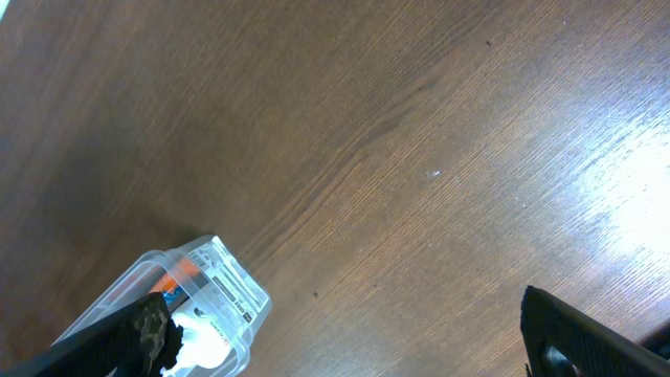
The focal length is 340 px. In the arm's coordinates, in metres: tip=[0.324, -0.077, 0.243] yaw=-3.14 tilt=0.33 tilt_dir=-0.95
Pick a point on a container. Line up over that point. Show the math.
Container: at (199, 266)
Going straight down, the gripper lands at: (381, 182)
Offset right in the picture: about -0.171 m
Offset up in the picture: about -0.082 m
Picture right, in the arm's axes = (cos(yaw), sin(yaw)) = (cos(-3.14), sin(-3.14)) = (-1.000, -0.002)
Picture up, in the arm's axes = (-sin(yaw), cos(yaw)) = (0.002, -1.000)
Move = offset right * picture right + offset up * picture up = -0.171 * (-1.000, -0.002) + (-0.082) * (0.002, -1.000) = (0.171, 0.082) m
Goal = tip + move = (0.324, -0.077) + (0.171, 0.082) = (0.495, 0.005) m
Length of the move = sqrt(0.171^2 + 0.082^2) = 0.190 m
Lined up already (within 0.02 m)? 0.190 >= 0.02, so no
